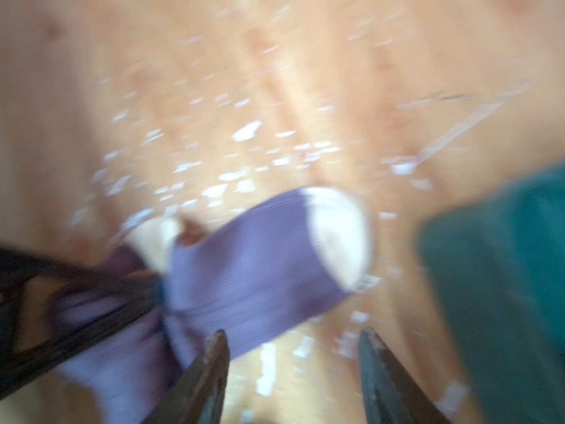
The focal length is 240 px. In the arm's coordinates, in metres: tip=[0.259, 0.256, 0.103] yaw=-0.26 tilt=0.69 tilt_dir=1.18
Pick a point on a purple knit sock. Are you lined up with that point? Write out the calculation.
Purple knit sock: at (249, 281)
Going straight down, the gripper lands at: (279, 304)
Offset right in the image: about -0.023 m
Offset up in the image: about 0.015 m
Image right, in the arm's axes = (cos(yaw), sin(yaw)) = (cos(-0.26), sin(-0.26)) = (0.966, -0.257)
Image up, in the arm's axes = (-sin(yaw), cos(yaw)) = (0.257, 0.966)
Move = offset right * image right + offset up * image up = -0.023 * (0.966, -0.257) + 0.015 * (0.257, 0.966) = (-0.018, 0.020) m
Target = tip + move = (0.259, 0.256) + (-0.018, 0.020) = (0.241, 0.276) m
Distance to move = sqrt((-0.018)^2 + 0.020^2) = 0.027 m
Lined up (within 0.02 m)? 0.027 >= 0.02, so no
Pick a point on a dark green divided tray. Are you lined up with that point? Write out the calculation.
Dark green divided tray: at (522, 325)
Going straight down, the gripper lands at: (279, 304)
Offset right in the image: about 0.120 m
Offset up in the image: about -0.002 m
Image right, in the arm's axes = (cos(yaw), sin(yaw)) = (cos(-0.26), sin(-0.26)) = (0.966, -0.257)
Image up, in the arm's axes = (-sin(yaw), cos(yaw)) = (0.257, 0.966)
Move = offset right * image right + offset up * image up = 0.120 * (0.966, -0.257) + (-0.002) * (0.257, 0.966) = (0.115, -0.033) m
Target = tip + move = (0.259, 0.256) + (0.115, -0.033) = (0.374, 0.223) m
Distance to move = sqrt(0.115^2 + (-0.033)^2) = 0.120 m
Lined up (within 0.02 m)? 0.120 >= 0.02, so no
